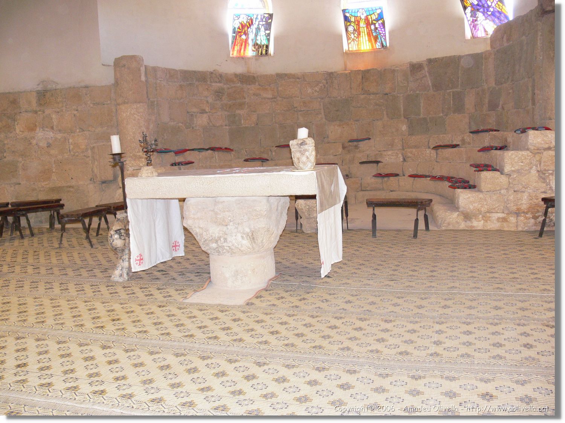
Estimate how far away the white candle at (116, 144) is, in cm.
545.0
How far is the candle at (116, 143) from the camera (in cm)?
545.0
